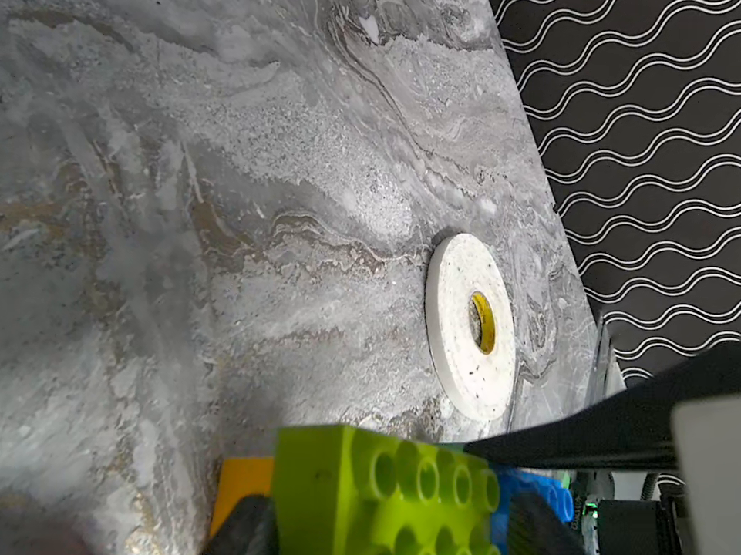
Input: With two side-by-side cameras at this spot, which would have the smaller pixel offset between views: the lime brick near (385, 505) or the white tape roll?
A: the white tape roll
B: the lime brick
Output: A
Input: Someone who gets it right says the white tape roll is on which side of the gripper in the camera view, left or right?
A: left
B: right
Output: B
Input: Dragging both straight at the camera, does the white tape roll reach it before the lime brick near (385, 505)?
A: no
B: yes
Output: A
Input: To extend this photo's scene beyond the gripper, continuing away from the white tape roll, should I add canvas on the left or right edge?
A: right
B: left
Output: B
